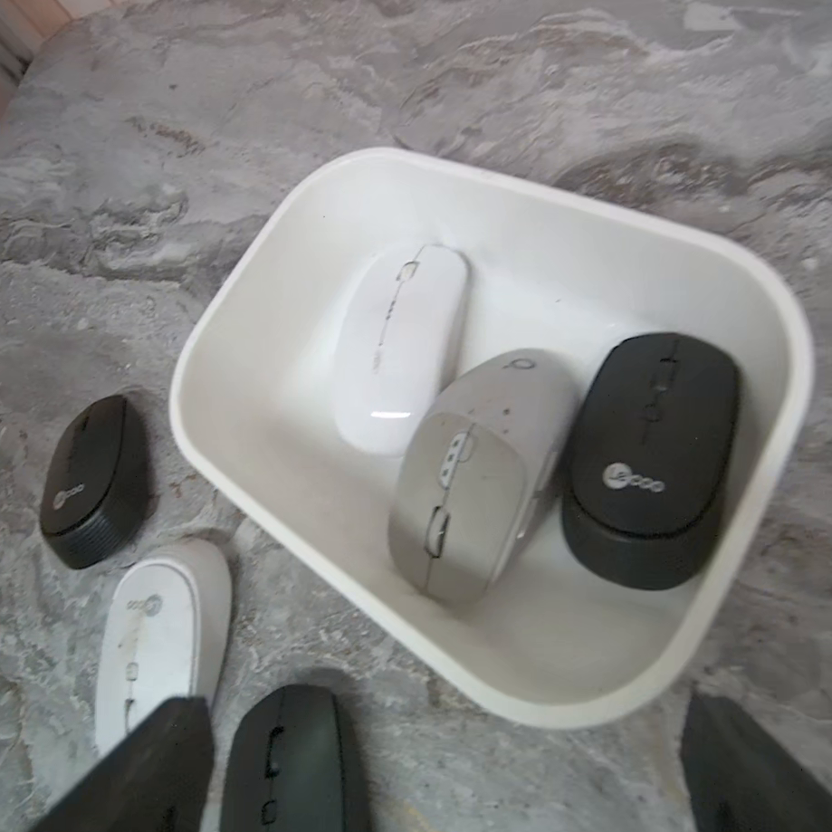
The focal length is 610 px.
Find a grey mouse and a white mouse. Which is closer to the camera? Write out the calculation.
Grey mouse: pixel (477, 485), depth ≈ 24.2 cm
White mouse: pixel (405, 308), depth ≈ 30.2 cm
Comparison: 24.2 < 30.2
Closer to the camera: grey mouse
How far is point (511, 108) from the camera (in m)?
0.376
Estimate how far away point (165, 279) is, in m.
0.432
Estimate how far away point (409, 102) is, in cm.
41.4
